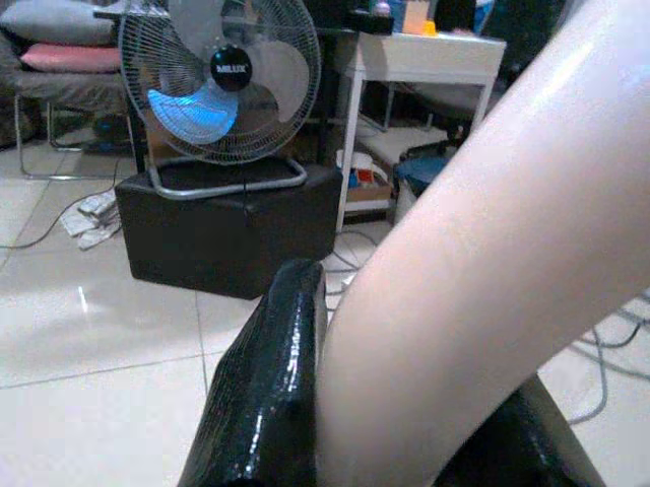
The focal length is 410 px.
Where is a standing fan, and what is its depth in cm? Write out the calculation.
Position in the image: (219, 80)
Opposite edges: (125, 83), (318, 83)
Size in pixels = 318 - 125 = 193 px
Physical size ~ 41.5 cm
Distance from the camera = focal length * physical size / size in pixels = 410 * 41.5 / 193 = 88.2 cm
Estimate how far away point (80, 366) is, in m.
0.88
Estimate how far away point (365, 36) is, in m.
1.11
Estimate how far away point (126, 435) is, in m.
0.77
